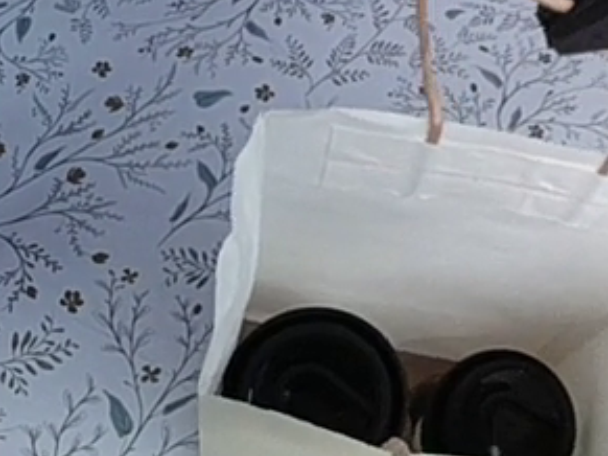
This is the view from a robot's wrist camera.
depth of point (x=510, y=417):
370 mm.
farther from camera (point (x=324, y=84) vs point (x=352, y=216)):
Point (x=324, y=84).
larger camera distance point (x=51, y=93) or point (x=314, y=141):
Point (x=51, y=93).
